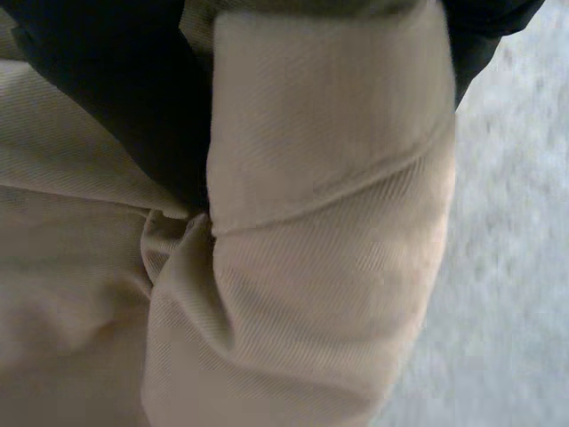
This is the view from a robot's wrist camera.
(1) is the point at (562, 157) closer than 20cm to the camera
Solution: No.
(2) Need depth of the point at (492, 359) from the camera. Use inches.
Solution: Depth: 19.1in.
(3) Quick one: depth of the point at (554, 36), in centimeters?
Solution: The depth is 59.3cm.
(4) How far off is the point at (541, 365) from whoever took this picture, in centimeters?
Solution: Looks like 49.5cm.
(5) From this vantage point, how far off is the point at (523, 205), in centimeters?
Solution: Maybe 53.3cm.
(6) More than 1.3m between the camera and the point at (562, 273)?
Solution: No.
